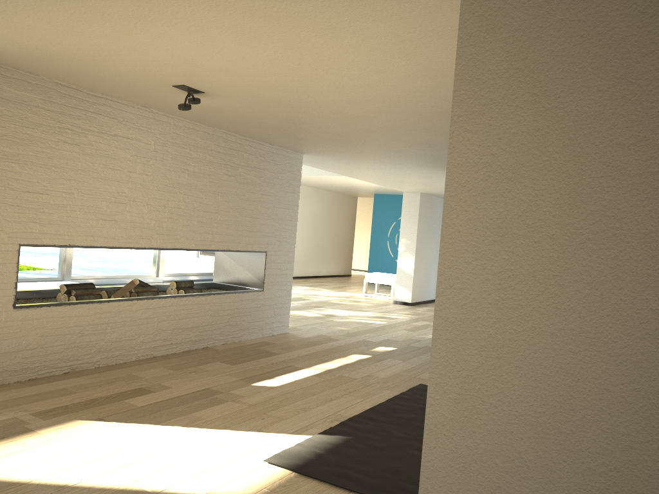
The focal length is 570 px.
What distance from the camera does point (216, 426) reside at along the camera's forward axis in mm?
3132

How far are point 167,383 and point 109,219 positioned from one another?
1.25m

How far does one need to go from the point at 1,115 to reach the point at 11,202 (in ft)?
1.73

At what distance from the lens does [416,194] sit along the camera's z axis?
9788mm

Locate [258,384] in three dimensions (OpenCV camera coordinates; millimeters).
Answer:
(-505, 1029, 4056)

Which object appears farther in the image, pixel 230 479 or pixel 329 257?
pixel 329 257

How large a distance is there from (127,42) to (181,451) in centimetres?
200

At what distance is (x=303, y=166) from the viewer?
10984 mm

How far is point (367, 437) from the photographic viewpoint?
10.3ft

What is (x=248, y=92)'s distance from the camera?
3.61 metres

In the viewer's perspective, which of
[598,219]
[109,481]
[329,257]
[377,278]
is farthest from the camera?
[329,257]

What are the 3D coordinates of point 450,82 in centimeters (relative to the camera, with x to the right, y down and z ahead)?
(64, -83, 299)

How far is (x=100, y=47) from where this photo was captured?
2.90 m

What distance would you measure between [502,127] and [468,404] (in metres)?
0.76

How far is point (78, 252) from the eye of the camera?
8.65m

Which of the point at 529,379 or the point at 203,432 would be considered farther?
the point at 203,432

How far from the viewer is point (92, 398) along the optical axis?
344 centimetres

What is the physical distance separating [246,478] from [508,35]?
2.06 metres

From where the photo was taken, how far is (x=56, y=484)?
7.61 feet

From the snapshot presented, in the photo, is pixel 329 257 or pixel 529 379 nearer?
pixel 529 379

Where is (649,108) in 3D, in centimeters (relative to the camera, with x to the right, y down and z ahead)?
(77, -31, 137)

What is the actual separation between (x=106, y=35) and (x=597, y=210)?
232cm

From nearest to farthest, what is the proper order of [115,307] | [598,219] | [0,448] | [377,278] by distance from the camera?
[598,219] < [0,448] < [115,307] < [377,278]
